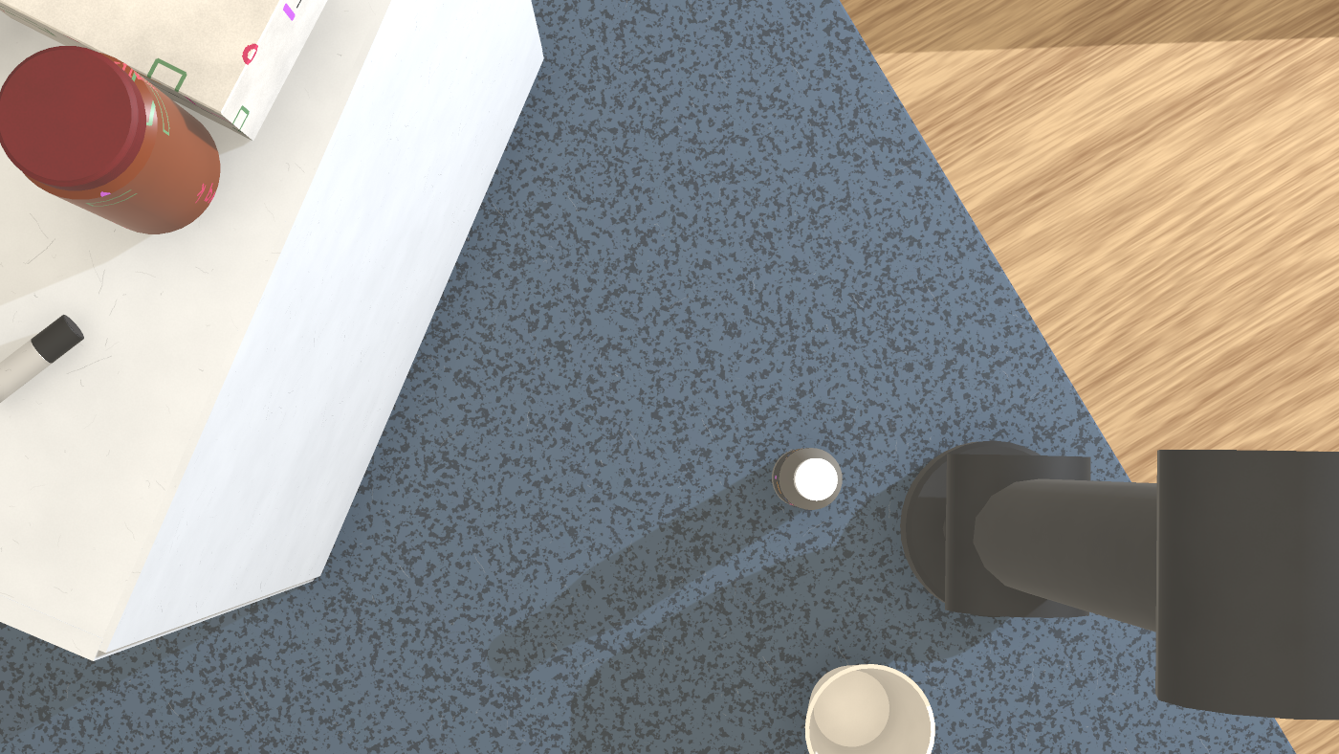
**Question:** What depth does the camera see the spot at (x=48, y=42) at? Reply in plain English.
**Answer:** The spot at (x=48, y=42) appears at a camera distance of 0.80 metres.

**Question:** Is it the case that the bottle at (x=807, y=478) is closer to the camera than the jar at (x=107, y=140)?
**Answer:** No.

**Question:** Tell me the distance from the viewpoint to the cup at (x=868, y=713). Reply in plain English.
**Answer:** The camera is separated from the cup at (x=868, y=713) by 1.31 metres.

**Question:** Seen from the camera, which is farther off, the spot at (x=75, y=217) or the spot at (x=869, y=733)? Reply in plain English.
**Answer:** Of the spot at (x=75, y=217) and the spot at (x=869, y=733), the one with the larger depth is the spot at (x=869, y=733).

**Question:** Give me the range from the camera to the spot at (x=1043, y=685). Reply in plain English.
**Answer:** Along the camera's viewing axis, the spot at (x=1043, y=685) is 1.32 metres out.

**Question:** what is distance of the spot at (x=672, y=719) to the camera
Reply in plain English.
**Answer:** Measured from the camera, the spot at (x=672, y=719) is 1.31 metres away.

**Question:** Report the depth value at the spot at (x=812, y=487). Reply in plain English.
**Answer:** The spot at (x=812, y=487) has a depth from the camera of 1.21 metres.

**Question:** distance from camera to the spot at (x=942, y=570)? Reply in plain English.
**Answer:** Along the camera's viewing axis, the spot at (x=942, y=570) is 1.29 metres out.

